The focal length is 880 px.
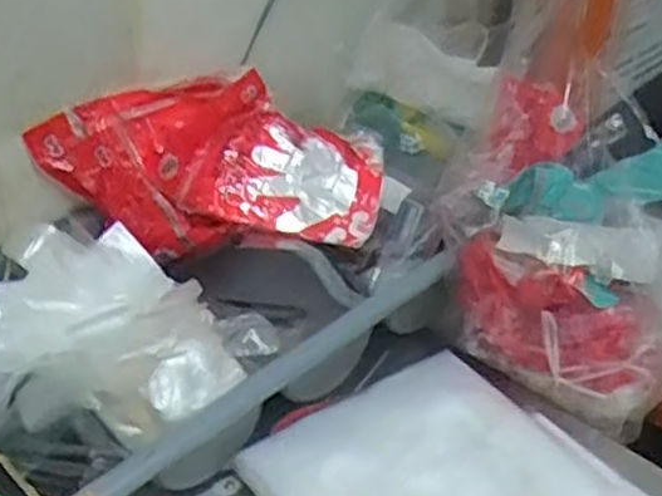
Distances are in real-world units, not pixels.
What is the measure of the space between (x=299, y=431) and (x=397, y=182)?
0.899 feet

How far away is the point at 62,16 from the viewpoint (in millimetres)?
792

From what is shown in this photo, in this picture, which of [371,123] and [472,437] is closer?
[472,437]

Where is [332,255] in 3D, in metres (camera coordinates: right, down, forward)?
(0.001, 0.007, 0.807)

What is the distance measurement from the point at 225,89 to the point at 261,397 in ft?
1.120

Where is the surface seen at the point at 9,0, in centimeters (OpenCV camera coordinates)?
(-27.5, -21.2, 76.9)

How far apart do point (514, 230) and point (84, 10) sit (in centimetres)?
42.8

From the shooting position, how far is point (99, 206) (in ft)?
2.658

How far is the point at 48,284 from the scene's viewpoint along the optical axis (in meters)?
0.708

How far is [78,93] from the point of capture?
81.9 centimetres

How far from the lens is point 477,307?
0.720 metres

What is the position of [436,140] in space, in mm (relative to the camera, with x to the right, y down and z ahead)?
(103, -106, 857)

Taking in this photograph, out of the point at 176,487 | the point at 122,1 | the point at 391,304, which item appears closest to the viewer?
the point at 176,487

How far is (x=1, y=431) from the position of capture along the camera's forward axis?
0.625 meters

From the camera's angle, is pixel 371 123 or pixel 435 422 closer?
pixel 435 422

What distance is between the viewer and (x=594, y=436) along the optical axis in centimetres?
69.8

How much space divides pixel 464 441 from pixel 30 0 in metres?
0.523

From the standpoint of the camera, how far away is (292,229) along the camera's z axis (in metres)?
0.812

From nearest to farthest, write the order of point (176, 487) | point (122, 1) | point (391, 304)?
point (176, 487), point (391, 304), point (122, 1)

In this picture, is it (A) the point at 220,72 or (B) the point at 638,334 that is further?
(A) the point at 220,72

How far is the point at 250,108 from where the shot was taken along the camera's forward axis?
846 mm

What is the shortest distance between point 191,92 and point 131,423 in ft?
1.174

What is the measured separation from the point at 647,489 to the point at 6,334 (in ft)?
1.622
